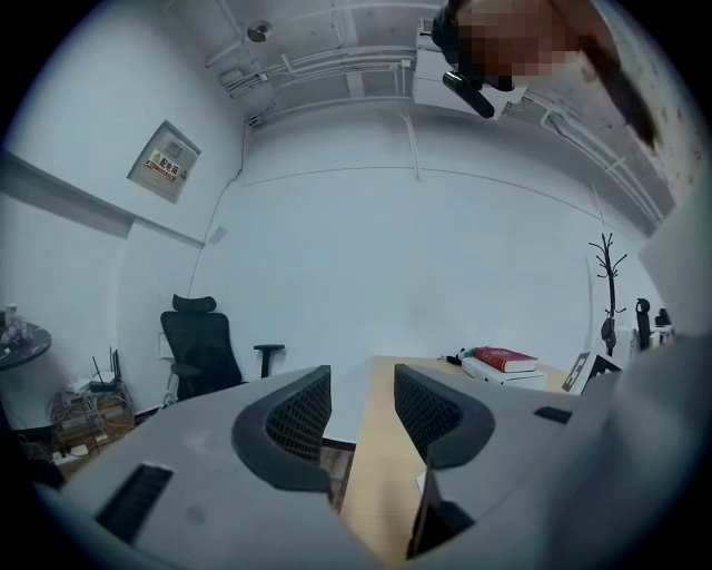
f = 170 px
What is the distance between the camera and point [336, 371]?
a) 0.977 metres b) 1.836 metres c) 3.449 metres
a)
What distance is point [512, 303] from the camera at?
a) 0.901 metres b) 3.445 metres c) 1.408 metres d) 2.203 metres
a)
I want to know how far point [290, 285] is from the camera.
a) 1.662 metres b) 1.087 metres
b)
